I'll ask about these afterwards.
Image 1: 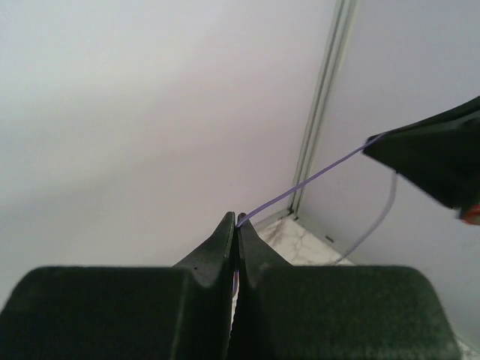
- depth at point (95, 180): 50.8 centimetres
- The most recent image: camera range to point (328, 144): 84.6 centimetres
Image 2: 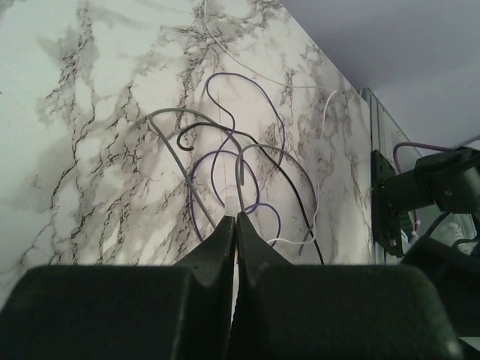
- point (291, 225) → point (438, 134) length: 63.8 centimetres
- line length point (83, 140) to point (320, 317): 21.4 centimetres
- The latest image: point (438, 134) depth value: 73.6 centimetres
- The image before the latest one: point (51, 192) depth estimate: 46.8 centimetres
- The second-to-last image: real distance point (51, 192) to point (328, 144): 68.7 centimetres
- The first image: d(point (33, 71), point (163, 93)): 19.0 centimetres
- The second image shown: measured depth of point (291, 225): 31.5 centimetres
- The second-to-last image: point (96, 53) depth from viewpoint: 41.6 centimetres
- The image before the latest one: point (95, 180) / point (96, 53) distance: 20.7 centimetres
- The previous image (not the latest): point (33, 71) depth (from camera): 37.9 centimetres
